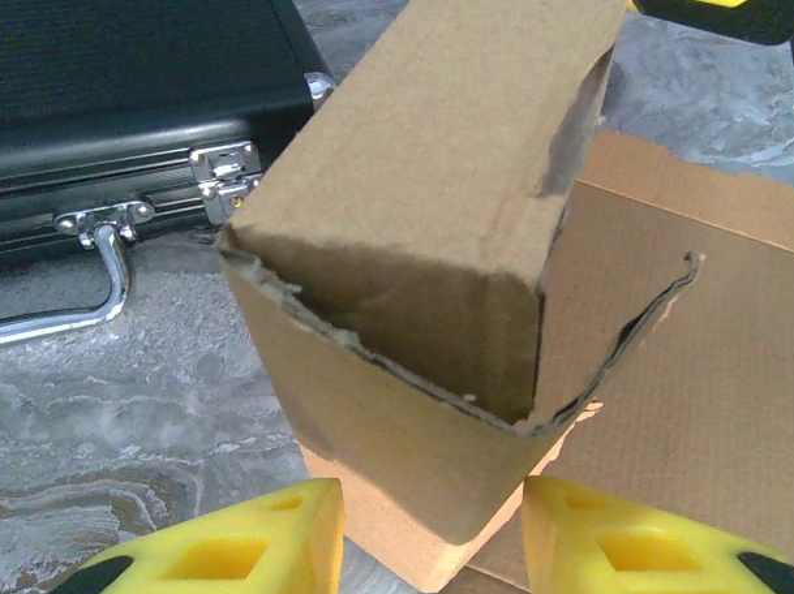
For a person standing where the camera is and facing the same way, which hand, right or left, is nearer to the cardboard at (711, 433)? Right.
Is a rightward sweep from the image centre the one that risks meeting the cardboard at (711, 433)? Yes.
